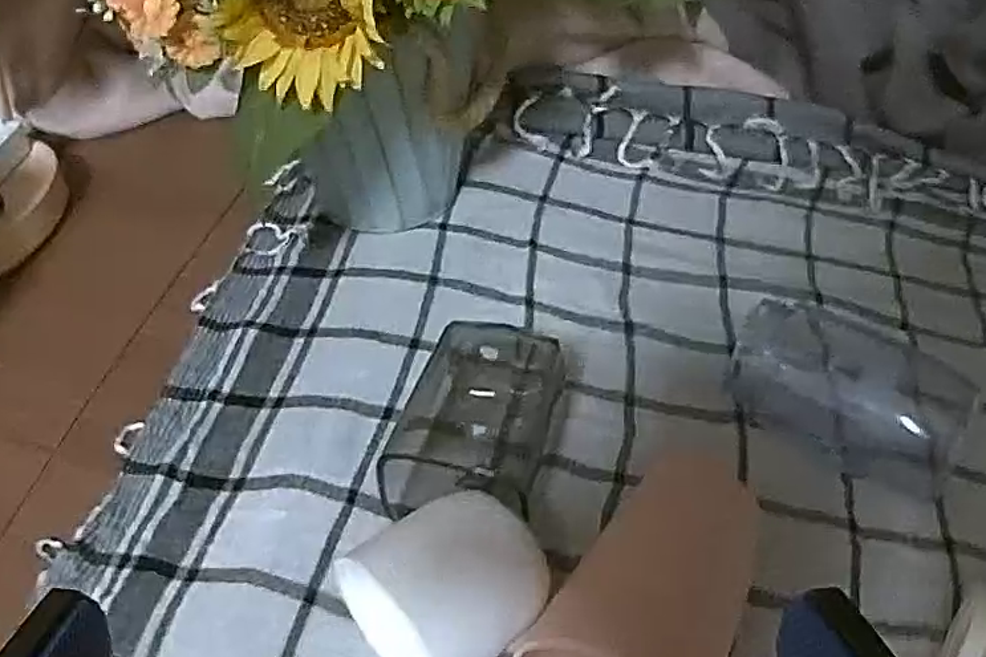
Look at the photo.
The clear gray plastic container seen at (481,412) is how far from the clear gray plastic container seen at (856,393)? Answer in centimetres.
22 cm

